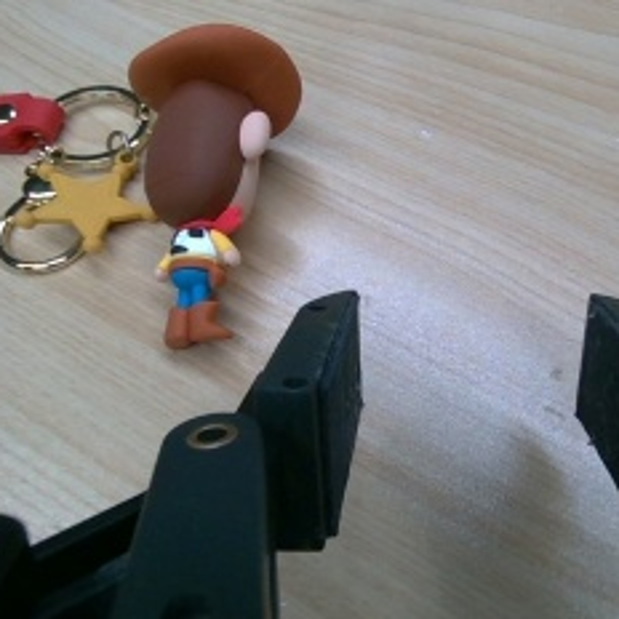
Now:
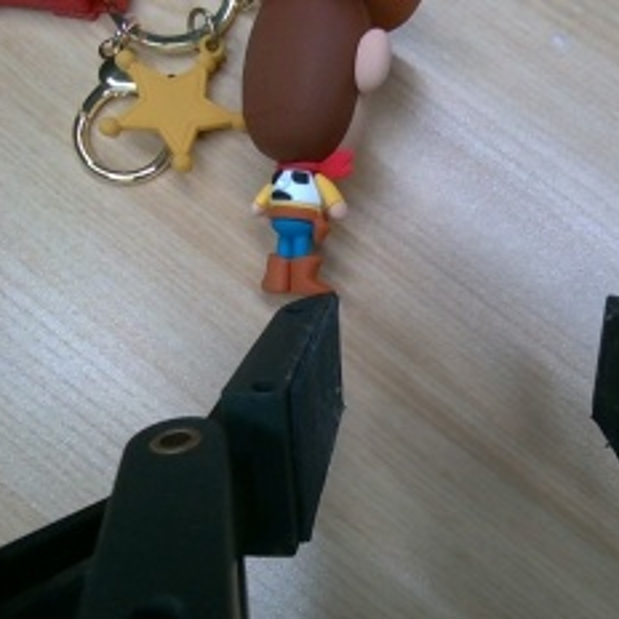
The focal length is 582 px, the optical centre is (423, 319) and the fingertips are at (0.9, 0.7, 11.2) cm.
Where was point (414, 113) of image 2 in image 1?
[307, 195]
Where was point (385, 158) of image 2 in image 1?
[282, 230]
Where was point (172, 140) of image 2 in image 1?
[84, 227]
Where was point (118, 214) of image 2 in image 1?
[29, 299]
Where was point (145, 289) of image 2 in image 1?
[50, 361]
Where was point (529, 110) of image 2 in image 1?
[406, 182]
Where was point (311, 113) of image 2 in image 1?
[203, 176]
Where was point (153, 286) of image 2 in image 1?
[58, 357]
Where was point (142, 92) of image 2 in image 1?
[60, 194]
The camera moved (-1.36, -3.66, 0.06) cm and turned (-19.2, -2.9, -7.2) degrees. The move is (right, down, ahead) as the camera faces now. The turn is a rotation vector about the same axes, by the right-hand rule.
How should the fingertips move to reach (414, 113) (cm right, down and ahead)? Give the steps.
Same point in image 1: (307, 195)
Lens distortion: small
Without the rotation = (307, 195) rotated by (19.2, 2.9, 7.2) degrees = (355, -46)
Disparity in y = -46 - 113 = -159 px
Pixels from centre = -46 - 319 = -365 px
Depth = (focal length * move down - pixels from centre * move ahead) / disparity = (582 * (-3.66) - (-365) * 0.06) / (-159) = (-2130.12 - (-21.9)) / (-159) = -2108.22 / (-159) = 13.3 cm
Right of the camera = (x - centre x) * depth / focal length = (414 - 423) * 13.3 / 582 = -0.2 cm
Down from the camera = (y - centre y) * depth / focal length = (113 - 319) * 13.3 / 582 = -4.7 cm
Offset = (right, down, depth) - fingertips = (-0.2, -4.7, 13.3) - (0.9, 0.7, 11.2) = (-1.1, -5.4, 2.1) cm
Would the fingertips close on that exact spot? no
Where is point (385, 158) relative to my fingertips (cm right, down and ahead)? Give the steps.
Same point in image 1: (282, 230)
Lens distortion: small
Without the rotation = (282, 230) rotated by (19.2, 2.9, 7.2) degrees = (325, -4)
Disparity in y = -4 - 158 = -162 px
Pixels from centre = -4 - 319 = -323 px
Depth = (focal length * move down - pixels from centre * move ahead) / disparity = (582 * (-3.66) - (-323) * 0.06) / (-162) = (-2130.12 - (-19.38)) / (-162) = -2110.74 / (-162) = 13.0 cm
Right of the camera = (x - centre x) * depth / focal length = (385 - 423) * 13.0 / 582 = -0.8 cm
Down from the camera = (y - centre y) * depth / focal length = (158 - 319) * 13.0 / 582 = -3.6 cm
Offset = (right, down, depth) - fingertips = (-0.8, -3.6, 13.0) - (0.9, 0.7, 11.2) = (-1.7, -4.3, 1.8) cm
Would the fingertips close on that exact spot? no
